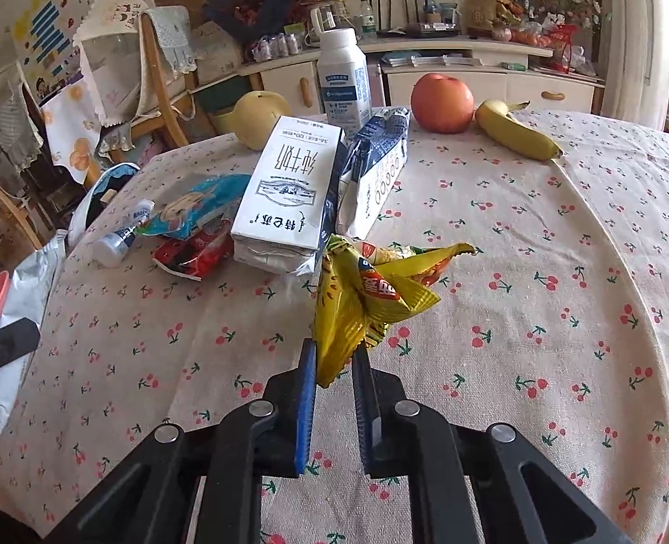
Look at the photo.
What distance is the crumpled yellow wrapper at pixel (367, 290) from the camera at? Somewhere near 11.8 cm.
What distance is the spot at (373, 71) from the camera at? Somewhere near 110.4 cm.
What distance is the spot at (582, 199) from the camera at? Somewhere near 20.1 cm.
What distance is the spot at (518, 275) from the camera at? Somewhere near 17.7 cm.
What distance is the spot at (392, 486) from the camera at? Somewhere near 11.5 cm.
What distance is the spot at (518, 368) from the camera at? Somewhere near 13.8 cm.
